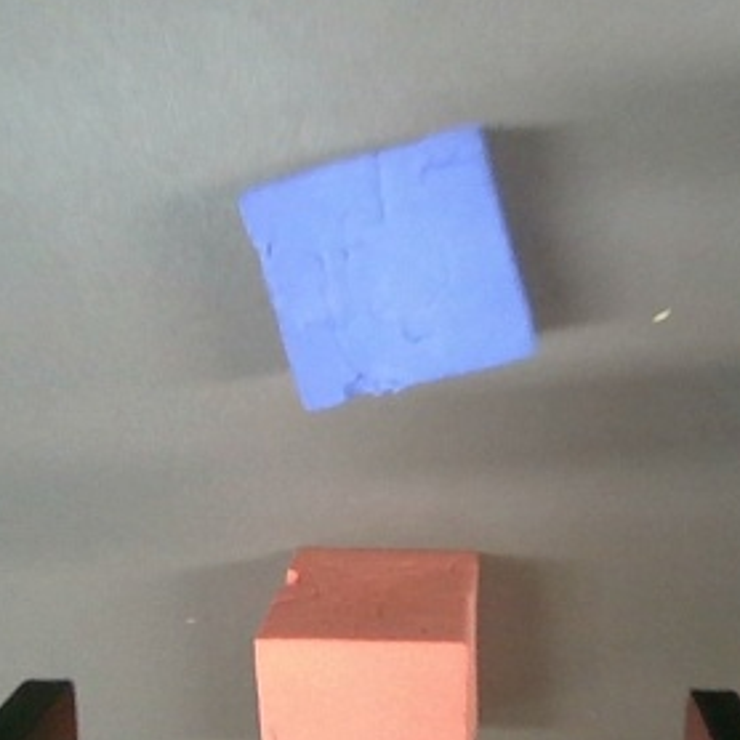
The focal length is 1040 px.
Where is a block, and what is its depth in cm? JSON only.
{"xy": [389, 264], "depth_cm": 25.7}
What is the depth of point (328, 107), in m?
0.304
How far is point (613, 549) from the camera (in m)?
0.333
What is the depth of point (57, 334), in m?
0.324
